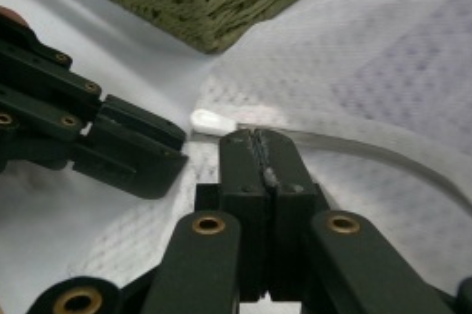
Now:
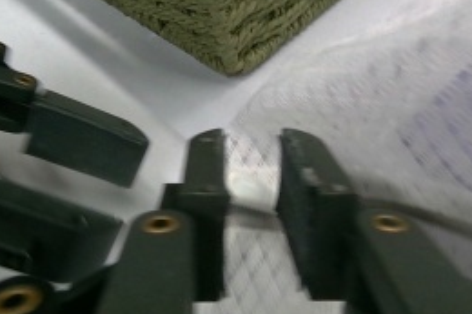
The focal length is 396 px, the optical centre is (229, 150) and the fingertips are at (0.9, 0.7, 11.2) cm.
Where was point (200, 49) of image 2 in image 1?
[185, 32]
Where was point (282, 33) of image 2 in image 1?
[249, 21]
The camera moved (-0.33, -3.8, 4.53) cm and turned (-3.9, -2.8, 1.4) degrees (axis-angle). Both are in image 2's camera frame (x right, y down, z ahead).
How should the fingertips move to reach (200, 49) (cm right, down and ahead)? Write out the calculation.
Match in image 1: (185, 32)
Lens distortion: small
Without the rotation = (185, 32) rotated by (3.9, 2.8, -1.4) degrees = (200, 4)
Shift in y = 4 − 49 = -45 px
Pixels from centre = 4 − 150 = -146 px
Depth = (focal length × move down − pixels from centre × move ahead) / shift = (396 × (-3.8) − (-146) × 4.53) / (-45) = (-1504.8 − (-661.38)) / (-45) = -843.42 / (-45) = 18.7 cm
Right of the camera = (x − centre x) × depth / focal length = (200 − 229) × 18.7 / 396 = -1.4 cm
Down from the camera = (y − centre y) × depth / focal length = (49 − 150) × 18.7 / 396 = -4.8 cm
From the fingertips = (right, down, depth) − fingertips = (-1.4, -4.8, 18.7) − (0.9, 0.7, 11.2) = (-2.3, -5.5, 7.5) cm
Would closing now pinch that exact spot? no
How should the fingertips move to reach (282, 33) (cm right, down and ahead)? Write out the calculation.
Match in image 1: (249, 21)
Lens distortion: small
Without the rotation = (249, 21) rotated by (3.9, 2.8, -1.4) degrees = (266, -11)
Shift in y = -11 − 33 = -44 px
Pixels from centre = -11 − 150 = -161 px
Depth = (focal length × move down − pixels from centre × move ahead) / shift = (396 × (-3.8) − (-161) × 4.53) / (-44) = (-1504.8 − (-729.33)) / (-44) = -775.47 / (-44) = 17.6 cm
Right of the camera = (x − centre x) × depth / focal length = (282 − 229) × 17.6 / 396 = 2.4 cm
Down from the camera = (y − centre y) × depth / focal length = (33 − 150) × 17.6 / 396 = -5.2 cm
From the fingertips = (right, down, depth) − fingertips = (2.4, -5.2, 17.6) − (0.9, 0.7, 11.2) = (1.5, -5.9, 6.4) cm
Would closing now pinch that exact spot? no
